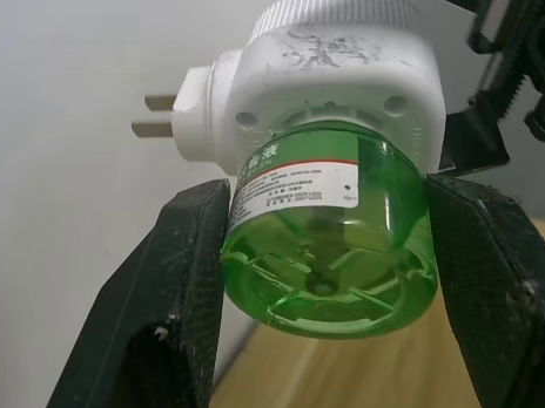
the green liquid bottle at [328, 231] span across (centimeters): 4
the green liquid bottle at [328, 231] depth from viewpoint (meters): 0.08
